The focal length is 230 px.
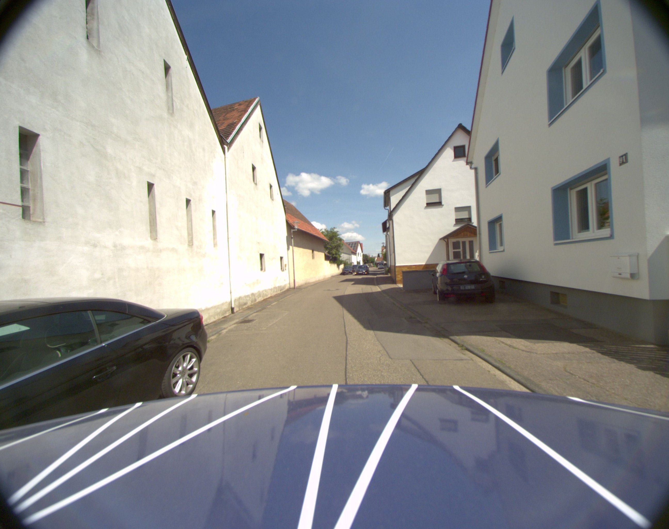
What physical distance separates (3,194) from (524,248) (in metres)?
10.7

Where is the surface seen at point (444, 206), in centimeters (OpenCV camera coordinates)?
(724, -406, 1570)

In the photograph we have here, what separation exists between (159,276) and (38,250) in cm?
210

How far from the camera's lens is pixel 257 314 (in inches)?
361

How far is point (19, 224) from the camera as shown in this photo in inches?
125

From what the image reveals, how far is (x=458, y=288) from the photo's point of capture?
7354 millimetres

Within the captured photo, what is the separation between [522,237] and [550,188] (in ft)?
6.29

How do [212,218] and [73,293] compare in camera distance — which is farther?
[212,218]

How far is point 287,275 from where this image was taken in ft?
55.1

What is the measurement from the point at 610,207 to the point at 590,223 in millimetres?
1231

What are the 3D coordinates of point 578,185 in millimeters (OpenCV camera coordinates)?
(5241, -1767, 5070)

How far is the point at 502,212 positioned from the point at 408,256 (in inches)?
309

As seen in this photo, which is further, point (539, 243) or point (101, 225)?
point (539, 243)

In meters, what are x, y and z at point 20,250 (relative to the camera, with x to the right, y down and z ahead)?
(-4.10, -0.21, 3.05)

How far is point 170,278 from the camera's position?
5.62 meters

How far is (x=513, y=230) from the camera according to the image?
7.80 meters

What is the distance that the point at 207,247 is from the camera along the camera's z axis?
7166mm

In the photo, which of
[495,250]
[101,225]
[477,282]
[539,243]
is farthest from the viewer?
[495,250]

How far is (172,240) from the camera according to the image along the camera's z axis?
5737mm

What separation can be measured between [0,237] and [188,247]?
3.53 meters

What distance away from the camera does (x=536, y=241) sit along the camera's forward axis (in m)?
6.47

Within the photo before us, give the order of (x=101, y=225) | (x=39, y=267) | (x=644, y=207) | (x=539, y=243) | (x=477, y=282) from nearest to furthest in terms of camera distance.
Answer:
(x=39, y=267) → (x=644, y=207) → (x=101, y=225) → (x=539, y=243) → (x=477, y=282)

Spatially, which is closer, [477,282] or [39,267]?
[39,267]
